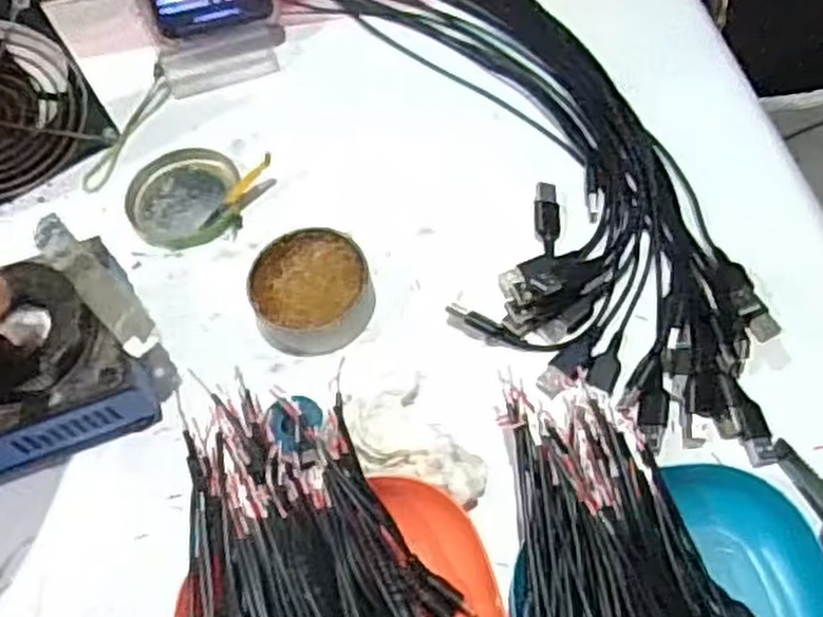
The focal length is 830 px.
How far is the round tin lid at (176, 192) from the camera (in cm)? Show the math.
Endpoints: (124, 211), (235, 211)
Real size ≈ 6.7 cm
Size in pixels = 235 − 124 = 111 px
Depth = focal length × real size ÷ size in pixels = 830 × 6.7 ÷ 111 = 50.1 cm
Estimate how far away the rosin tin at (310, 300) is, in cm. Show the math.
Endpoints: (247, 292), (375, 292)
Real size ≈ 7.0 cm
Size in pixels = 375 − 247 = 128 px
Depth = focal length × real size ÷ size in pixels = 830 × 7.0 ÷ 128 = 45.4 cm
